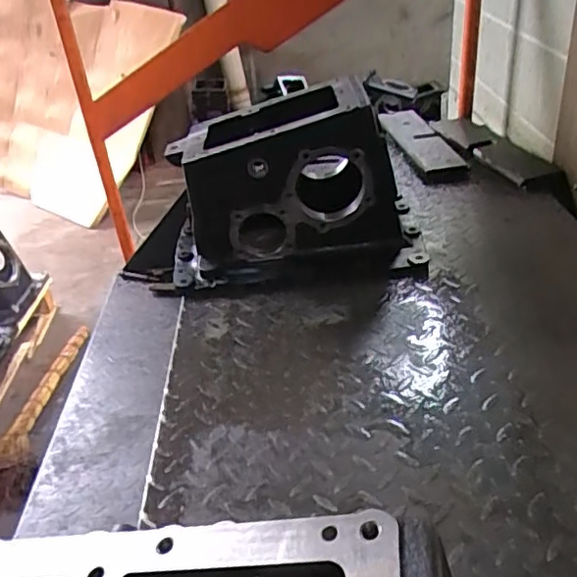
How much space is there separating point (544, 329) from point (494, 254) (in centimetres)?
17.9

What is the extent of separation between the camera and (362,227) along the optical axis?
2.911 ft

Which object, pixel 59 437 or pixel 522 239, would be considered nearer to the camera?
pixel 522 239

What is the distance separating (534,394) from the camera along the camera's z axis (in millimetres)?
651

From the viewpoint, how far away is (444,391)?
26.24 inches

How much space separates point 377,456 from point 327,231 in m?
0.374

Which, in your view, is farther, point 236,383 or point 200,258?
point 200,258

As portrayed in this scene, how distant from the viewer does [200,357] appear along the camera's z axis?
752 mm

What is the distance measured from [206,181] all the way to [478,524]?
22.38 inches

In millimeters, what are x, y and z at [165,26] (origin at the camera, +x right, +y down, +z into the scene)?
(-449, -957, 2187)

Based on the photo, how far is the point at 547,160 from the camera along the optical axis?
1079mm

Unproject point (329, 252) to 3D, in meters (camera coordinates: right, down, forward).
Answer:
(0.061, -0.053, 0.893)

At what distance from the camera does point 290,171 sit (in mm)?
839

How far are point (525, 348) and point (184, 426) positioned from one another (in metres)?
0.408

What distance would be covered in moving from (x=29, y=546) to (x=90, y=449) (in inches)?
28.56

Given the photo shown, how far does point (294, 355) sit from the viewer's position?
744 mm

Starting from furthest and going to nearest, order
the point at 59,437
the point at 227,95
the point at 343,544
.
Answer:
the point at 227,95, the point at 59,437, the point at 343,544

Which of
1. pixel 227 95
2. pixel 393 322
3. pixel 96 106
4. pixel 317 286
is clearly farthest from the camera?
pixel 227 95

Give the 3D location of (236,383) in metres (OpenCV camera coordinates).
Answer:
(-0.061, 0.113, 0.714)

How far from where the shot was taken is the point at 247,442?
63.4 cm

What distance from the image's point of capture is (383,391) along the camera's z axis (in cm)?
67.7

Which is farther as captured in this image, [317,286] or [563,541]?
[317,286]

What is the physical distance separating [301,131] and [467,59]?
0.607 metres
